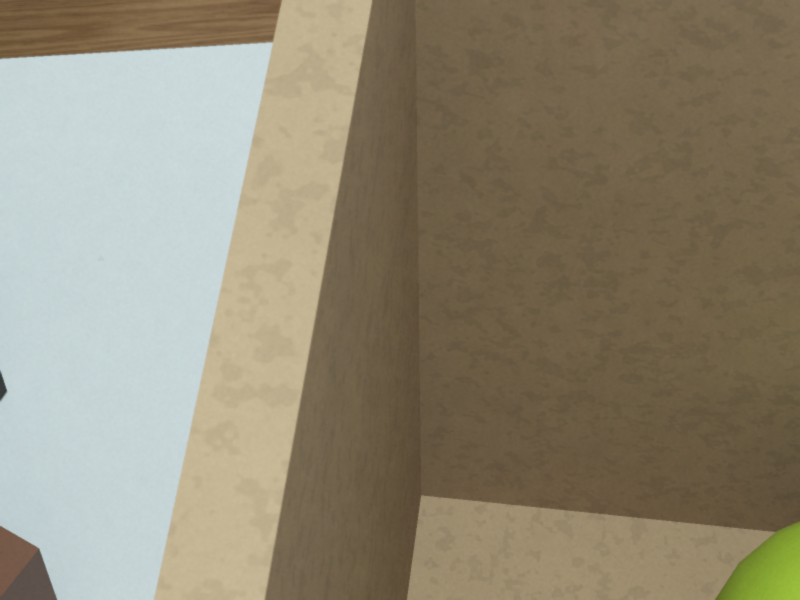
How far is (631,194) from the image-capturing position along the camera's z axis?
0.369 metres

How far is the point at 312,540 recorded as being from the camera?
259 mm

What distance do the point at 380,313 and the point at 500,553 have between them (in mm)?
153

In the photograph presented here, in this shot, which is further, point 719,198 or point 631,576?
point 631,576

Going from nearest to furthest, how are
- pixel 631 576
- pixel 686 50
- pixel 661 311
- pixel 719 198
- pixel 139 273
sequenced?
1. pixel 686 50
2. pixel 719 198
3. pixel 661 311
4. pixel 631 576
5. pixel 139 273

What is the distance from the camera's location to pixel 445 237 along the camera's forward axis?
0.387 meters

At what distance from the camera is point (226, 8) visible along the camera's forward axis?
4.642 feet

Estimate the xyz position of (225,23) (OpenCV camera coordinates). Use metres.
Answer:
(-0.122, -0.193, 1.407)

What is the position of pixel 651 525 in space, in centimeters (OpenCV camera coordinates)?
(5.8, 5.2, 46.7)

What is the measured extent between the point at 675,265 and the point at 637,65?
5.8 cm

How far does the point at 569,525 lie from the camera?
0.467 metres

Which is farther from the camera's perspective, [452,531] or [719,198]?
[452,531]

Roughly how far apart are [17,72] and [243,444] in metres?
0.343

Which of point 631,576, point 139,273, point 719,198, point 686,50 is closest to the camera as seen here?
point 686,50

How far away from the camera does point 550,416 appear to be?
436 mm

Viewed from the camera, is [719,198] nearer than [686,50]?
No

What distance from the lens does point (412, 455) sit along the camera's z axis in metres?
0.430

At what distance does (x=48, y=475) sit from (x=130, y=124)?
0.356ft

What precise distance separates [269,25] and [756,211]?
41.87 inches

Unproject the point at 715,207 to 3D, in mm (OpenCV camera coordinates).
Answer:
(58, -17, 369)

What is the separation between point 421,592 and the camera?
458mm

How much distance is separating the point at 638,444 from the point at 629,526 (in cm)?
3.3

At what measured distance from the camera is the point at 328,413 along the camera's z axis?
0.263m
